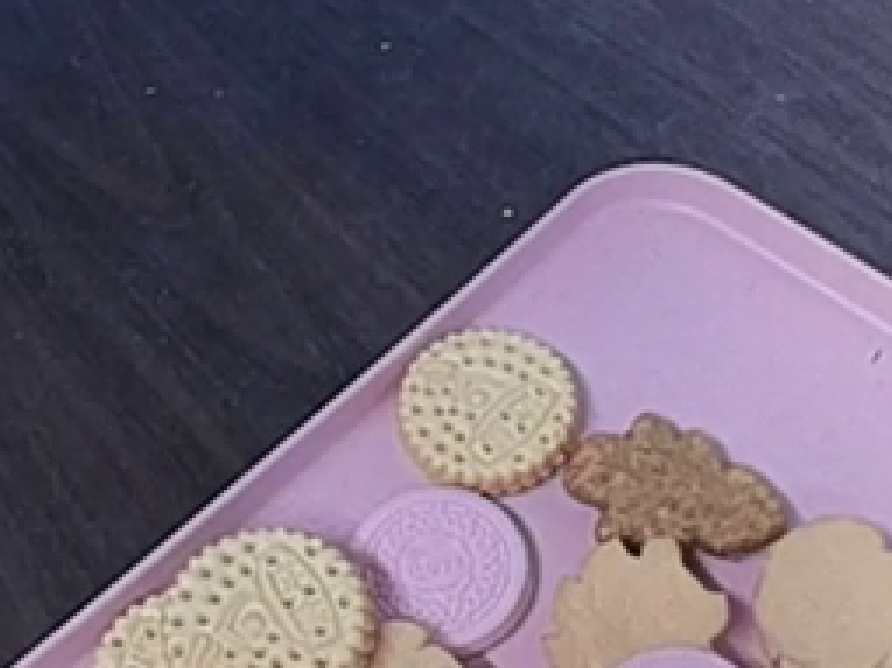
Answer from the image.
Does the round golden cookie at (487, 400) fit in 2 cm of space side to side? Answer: No
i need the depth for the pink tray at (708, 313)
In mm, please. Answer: Seen from the camera, the pink tray at (708, 313) lies at a depth of 322 mm.
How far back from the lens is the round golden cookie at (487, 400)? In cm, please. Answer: From the lens, the round golden cookie at (487, 400) is about 30.2 cm away.
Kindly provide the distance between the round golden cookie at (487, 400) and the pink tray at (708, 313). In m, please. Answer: The distance from the round golden cookie at (487, 400) to the pink tray at (708, 313) is 0.073 m.
